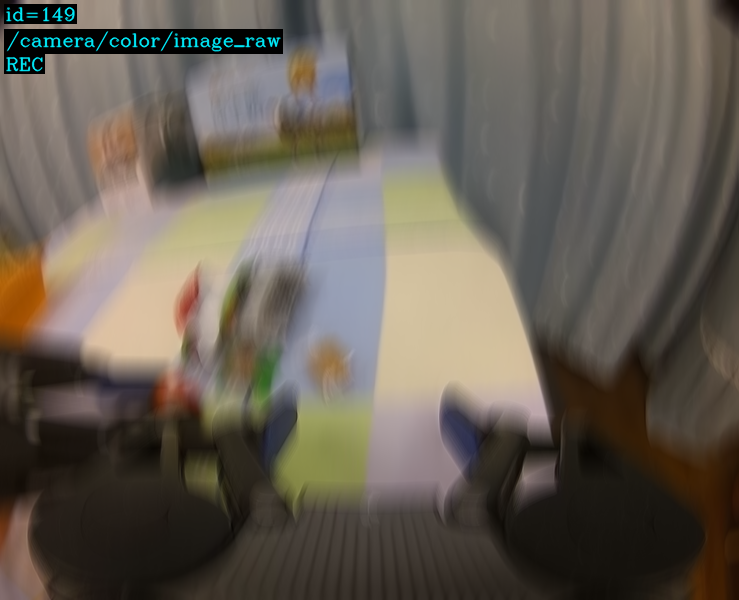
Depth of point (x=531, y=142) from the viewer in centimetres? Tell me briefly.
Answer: I'd estimate 63.1 cm.
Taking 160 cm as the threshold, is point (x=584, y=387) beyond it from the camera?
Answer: No
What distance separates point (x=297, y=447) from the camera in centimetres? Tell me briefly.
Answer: The depth is 17.4 cm.
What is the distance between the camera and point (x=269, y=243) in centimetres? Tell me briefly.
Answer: Depth: 34.2 cm.
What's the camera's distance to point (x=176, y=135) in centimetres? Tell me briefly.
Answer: It's roughly 48.3 cm from the lens.
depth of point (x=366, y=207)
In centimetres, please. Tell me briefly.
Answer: 38.1 cm from the camera.
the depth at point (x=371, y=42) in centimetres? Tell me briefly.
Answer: 53.5 cm from the camera.
